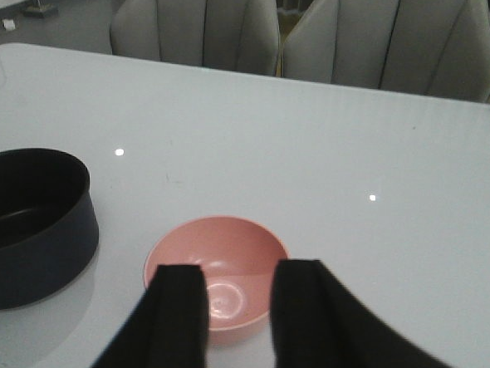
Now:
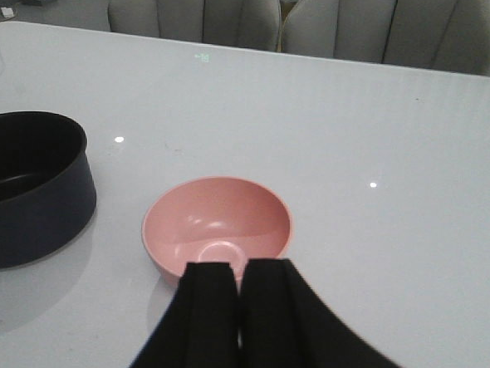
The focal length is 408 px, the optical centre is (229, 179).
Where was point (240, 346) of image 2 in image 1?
on the gripper
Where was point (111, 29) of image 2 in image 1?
[112, 50]
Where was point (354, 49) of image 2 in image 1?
[352, 70]
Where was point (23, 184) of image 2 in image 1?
[26, 218]
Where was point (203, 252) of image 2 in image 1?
hidden
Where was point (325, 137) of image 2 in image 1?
[324, 167]
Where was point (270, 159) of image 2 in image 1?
[269, 191]
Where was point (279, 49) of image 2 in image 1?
[278, 70]
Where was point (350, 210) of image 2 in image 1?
[349, 246]
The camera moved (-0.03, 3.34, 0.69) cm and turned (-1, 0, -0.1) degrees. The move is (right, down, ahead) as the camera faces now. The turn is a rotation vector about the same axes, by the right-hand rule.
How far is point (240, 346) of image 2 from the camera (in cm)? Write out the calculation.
Match in image 1: it moves with the camera, so can't triangulate
Estimated depth ≈ 8.9 cm
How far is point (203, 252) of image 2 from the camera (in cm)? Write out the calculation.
Match in image 1: hidden, so can't triangulate
Estimated depth ≈ 39.8 cm
